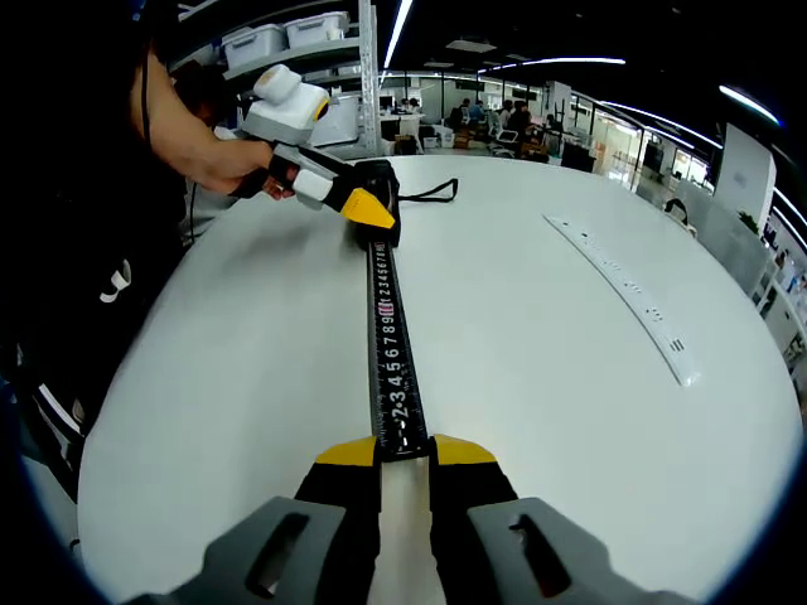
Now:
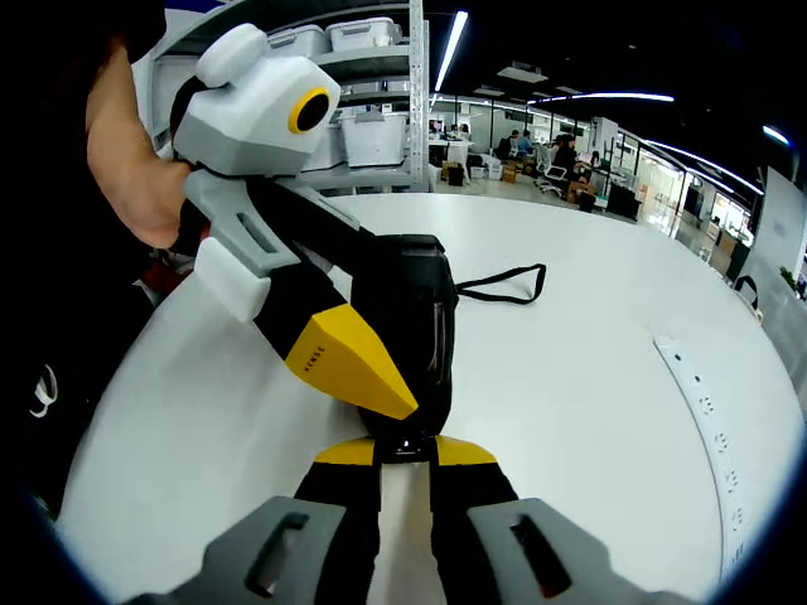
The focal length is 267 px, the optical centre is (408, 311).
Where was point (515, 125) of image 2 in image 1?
[466, 94]
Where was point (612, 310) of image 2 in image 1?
[512, 205]
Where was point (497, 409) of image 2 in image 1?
[427, 237]
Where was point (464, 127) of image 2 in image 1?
[415, 101]
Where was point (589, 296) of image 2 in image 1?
[495, 199]
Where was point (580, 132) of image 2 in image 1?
[533, 97]
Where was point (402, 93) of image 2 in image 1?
[352, 76]
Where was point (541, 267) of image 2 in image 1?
[454, 181]
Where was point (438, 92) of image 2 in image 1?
[387, 69]
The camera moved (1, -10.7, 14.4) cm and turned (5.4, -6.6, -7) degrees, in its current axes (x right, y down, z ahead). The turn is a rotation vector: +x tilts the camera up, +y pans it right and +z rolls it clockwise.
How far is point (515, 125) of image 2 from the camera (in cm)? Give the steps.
Match in image 1: (466, 94)
Lens distortion: too large to triangulate
Depth: about 444.9 cm
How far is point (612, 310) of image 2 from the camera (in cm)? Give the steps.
Match in image 1: (512, 205)
Lens distortion: too large to triangulate
Depth: about 21.7 cm
